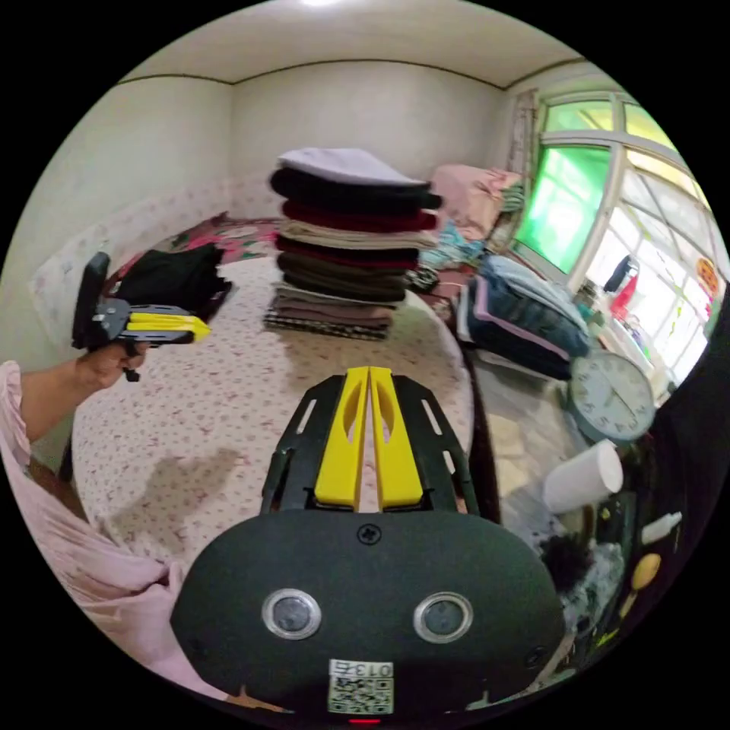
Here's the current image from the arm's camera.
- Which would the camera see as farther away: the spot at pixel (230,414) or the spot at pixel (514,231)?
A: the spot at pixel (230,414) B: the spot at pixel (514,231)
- B
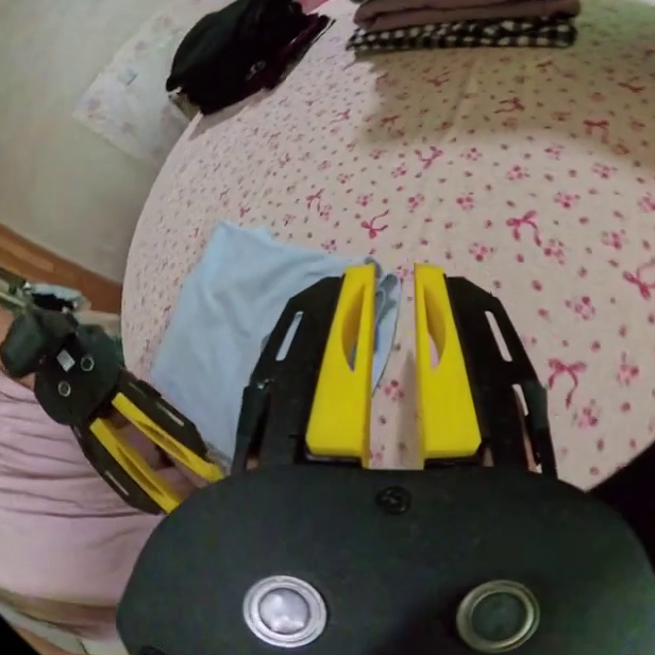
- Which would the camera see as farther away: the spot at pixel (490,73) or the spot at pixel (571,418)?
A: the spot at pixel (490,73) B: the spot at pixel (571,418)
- A
